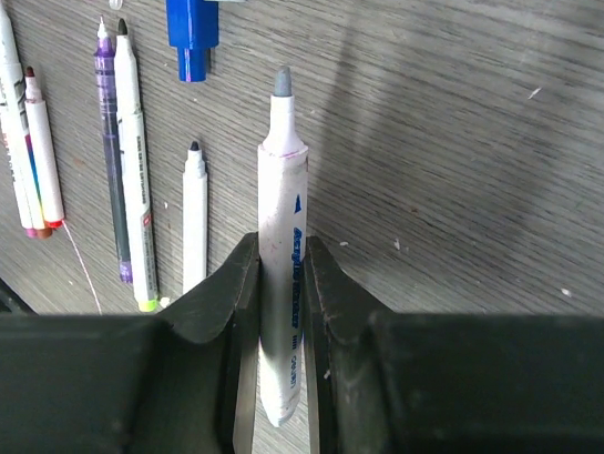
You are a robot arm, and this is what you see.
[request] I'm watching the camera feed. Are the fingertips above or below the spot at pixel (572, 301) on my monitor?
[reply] above
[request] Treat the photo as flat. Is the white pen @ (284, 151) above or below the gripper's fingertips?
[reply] above
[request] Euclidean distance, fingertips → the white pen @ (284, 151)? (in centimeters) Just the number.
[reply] 5.4
